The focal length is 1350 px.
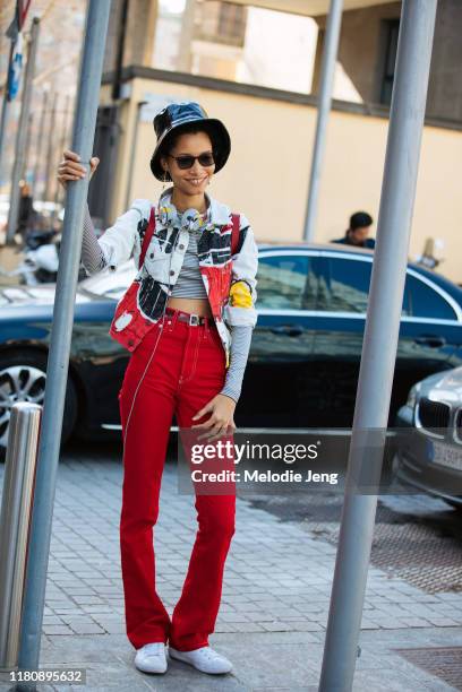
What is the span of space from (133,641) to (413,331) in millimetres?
5182

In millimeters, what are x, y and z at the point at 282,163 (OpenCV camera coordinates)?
(800, -2839, 20906)

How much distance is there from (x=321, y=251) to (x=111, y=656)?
5.19m

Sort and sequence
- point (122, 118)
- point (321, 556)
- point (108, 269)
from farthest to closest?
1. point (122, 118)
2. point (321, 556)
3. point (108, 269)

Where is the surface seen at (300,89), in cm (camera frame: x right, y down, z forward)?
(111, -409, 2150)

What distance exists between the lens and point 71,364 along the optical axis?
29.1 feet

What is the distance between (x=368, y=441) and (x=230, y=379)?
61 centimetres

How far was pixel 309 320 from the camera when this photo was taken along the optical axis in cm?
944

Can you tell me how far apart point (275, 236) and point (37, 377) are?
12.8 meters

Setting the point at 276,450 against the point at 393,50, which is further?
the point at 393,50

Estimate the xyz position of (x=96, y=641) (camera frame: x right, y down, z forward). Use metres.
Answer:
(-0.51, 1.12, 5.08)

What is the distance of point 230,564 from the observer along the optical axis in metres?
6.73

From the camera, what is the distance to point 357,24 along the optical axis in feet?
75.2

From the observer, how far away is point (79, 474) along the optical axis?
28.8ft

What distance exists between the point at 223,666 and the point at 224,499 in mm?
620

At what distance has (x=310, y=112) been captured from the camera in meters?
21.1

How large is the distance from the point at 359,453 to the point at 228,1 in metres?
18.2

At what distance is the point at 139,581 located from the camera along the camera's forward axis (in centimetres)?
479

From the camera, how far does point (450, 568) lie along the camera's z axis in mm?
7250

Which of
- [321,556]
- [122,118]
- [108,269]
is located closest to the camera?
[108,269]

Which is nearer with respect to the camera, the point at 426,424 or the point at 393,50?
the point at 426,424

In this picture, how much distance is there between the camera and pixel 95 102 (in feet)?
13.7

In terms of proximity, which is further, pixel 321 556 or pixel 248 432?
pixel 321 556
